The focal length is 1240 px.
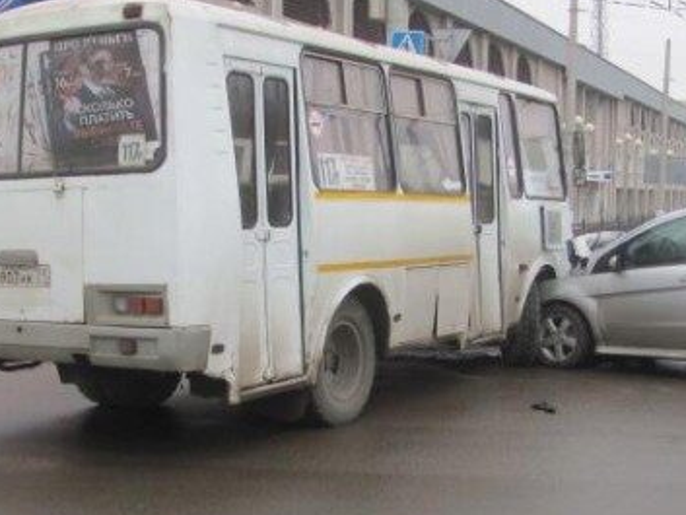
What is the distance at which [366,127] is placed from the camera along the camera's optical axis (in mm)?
9185

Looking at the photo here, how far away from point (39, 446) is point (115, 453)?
1.92 ft

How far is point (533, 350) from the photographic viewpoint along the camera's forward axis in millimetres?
12251

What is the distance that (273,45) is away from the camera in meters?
8.16

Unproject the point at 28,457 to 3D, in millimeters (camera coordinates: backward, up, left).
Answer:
(-7779, -1272, 2004)

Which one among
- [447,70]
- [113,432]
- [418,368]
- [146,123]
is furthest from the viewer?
[418,368]

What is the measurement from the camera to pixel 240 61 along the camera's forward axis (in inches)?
307

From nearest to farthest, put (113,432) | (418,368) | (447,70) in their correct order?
(113,432) → (447,70) → (418,368)

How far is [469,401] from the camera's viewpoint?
1025 centimetres

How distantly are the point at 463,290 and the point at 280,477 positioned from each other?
3.61 metres

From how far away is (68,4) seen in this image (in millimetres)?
7750

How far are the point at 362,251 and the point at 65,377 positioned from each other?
7.93 feet

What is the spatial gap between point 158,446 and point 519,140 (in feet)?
17.0

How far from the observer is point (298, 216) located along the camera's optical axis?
820 cm

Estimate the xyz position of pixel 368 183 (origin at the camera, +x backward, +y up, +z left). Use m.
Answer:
(-9.07, 0.54, -0.18)

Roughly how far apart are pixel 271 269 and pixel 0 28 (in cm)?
233

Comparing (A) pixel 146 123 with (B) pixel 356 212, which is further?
(B) pixel 356 212

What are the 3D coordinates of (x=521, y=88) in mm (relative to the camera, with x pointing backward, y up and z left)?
(-12047, 1626, -1723)

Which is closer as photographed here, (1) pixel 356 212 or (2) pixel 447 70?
(1) pixel 356 212

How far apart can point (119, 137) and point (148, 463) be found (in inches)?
79.8

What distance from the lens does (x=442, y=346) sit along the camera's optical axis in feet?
34.2

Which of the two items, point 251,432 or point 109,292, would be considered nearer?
point 109,292

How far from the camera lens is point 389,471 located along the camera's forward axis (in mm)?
7487
